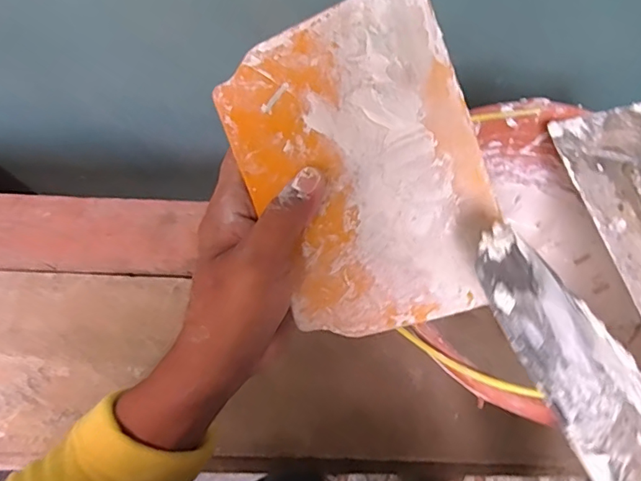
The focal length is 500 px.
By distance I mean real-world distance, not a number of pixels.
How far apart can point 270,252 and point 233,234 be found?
2.5 cm

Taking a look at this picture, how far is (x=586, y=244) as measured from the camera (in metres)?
0.53

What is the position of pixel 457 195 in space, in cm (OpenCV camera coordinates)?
(8.8, -2.9, 31.1)

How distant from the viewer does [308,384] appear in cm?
53.2

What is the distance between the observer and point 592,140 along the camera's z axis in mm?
426

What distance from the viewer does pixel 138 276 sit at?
583 millimetres

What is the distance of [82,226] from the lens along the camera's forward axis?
60.5 cm

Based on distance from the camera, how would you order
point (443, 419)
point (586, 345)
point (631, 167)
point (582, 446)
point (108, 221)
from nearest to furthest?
point (582, 446) → point (586, 345) → point (631, 167) → point (443, 419) → point (108, 221)

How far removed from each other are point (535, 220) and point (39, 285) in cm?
56.2

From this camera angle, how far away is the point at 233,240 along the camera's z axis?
0.915 ft

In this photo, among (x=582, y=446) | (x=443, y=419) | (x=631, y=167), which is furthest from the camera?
(x=443, y=419)

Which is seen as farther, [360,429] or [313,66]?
[360,429]

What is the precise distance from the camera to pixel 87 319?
0.57 m

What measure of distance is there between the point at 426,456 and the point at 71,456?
344 mm

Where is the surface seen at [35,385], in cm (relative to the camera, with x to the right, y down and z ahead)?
(-28.3, 14.2, 54.7)

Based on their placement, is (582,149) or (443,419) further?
(443,419)

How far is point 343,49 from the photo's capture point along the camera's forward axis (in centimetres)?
29.0

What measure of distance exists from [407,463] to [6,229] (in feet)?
1.68

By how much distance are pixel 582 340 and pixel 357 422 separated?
31.5cm

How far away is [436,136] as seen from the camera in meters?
0.30

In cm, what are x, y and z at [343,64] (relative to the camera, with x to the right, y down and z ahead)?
(1.4, -10.6, 29.1)

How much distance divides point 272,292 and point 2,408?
1.349 feet

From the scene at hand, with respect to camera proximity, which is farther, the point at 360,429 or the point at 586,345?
the point at 360,429
